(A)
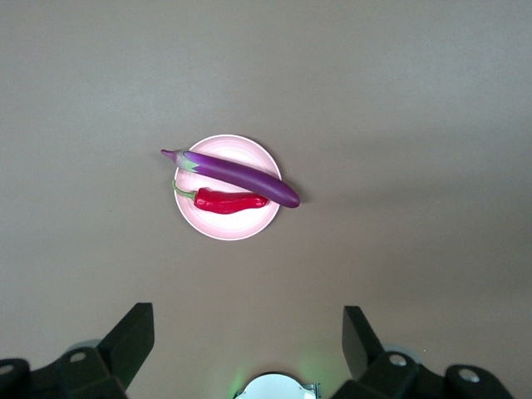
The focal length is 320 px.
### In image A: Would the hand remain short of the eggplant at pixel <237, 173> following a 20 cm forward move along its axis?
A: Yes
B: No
A

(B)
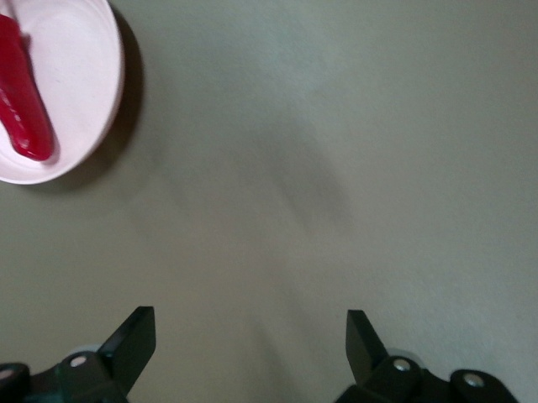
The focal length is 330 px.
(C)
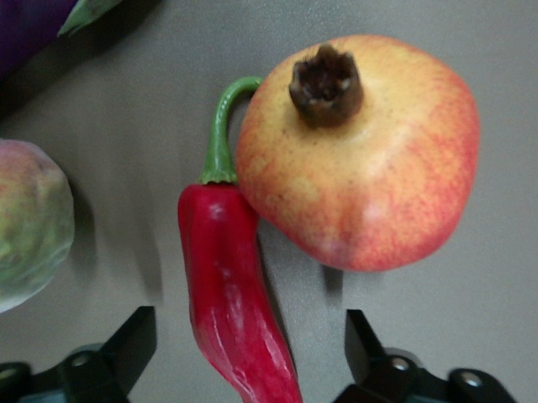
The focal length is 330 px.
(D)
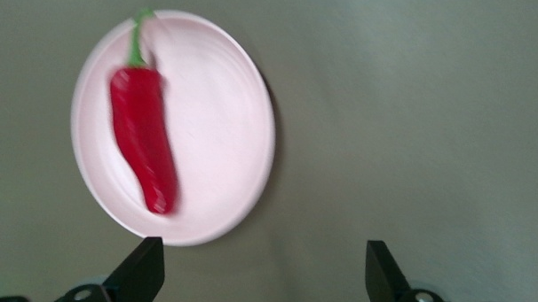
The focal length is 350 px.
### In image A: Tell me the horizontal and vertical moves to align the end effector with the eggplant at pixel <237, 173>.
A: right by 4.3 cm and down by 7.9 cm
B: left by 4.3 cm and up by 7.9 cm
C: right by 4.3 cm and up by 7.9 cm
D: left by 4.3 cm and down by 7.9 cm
B

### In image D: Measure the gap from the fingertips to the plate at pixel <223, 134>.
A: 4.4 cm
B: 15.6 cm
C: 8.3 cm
B

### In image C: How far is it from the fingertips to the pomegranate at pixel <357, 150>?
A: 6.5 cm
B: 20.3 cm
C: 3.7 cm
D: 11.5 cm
D

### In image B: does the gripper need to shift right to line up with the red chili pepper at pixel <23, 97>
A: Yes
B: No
B

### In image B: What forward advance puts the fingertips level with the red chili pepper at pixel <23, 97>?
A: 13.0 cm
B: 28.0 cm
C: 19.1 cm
A

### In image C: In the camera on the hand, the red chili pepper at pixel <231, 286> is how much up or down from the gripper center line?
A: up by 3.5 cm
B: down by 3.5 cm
A

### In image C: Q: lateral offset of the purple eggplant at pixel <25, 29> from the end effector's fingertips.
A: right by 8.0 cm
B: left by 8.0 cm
B

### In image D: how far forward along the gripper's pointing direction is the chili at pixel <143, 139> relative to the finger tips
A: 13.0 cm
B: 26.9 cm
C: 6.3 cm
A

